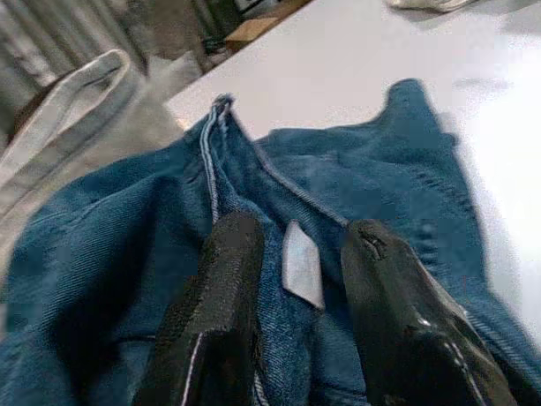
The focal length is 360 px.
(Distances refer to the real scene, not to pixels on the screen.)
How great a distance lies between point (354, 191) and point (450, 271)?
5.6cm

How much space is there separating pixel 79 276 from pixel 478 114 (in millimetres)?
301

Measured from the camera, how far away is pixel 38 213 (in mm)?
166

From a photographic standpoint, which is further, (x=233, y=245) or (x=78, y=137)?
(x=78, y=137)

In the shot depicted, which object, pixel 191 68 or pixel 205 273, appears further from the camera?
pixel 191 68

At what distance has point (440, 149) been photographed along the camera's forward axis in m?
0.229

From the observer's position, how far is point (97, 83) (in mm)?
246

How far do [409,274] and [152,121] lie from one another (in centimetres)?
21.8

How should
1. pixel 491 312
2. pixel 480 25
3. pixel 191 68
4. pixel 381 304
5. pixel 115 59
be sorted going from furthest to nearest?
pixel 191 68 > pixel 480 25 > pixel 115 59 > pixel 491 312 > pixel 381 304

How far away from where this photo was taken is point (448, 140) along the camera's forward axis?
235mm

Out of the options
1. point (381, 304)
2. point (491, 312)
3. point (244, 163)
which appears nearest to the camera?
point (381, 304)

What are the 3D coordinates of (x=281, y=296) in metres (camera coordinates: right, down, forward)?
(0.004, 0.028, 0.109)

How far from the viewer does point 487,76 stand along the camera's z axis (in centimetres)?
31.6

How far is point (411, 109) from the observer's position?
0.875 feet

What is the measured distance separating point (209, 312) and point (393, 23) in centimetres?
53.9

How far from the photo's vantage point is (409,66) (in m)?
0.388

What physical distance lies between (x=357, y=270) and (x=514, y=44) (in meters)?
0.362

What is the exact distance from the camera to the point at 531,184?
22.0 cm

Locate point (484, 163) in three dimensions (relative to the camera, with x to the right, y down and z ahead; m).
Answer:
(0.150, -0.028, 0.249)

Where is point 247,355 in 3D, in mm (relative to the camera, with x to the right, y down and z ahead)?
(-4, 27, 64)

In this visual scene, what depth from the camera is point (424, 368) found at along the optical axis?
5.9 centimetres

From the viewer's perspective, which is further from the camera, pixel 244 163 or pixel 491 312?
pixel 244 163
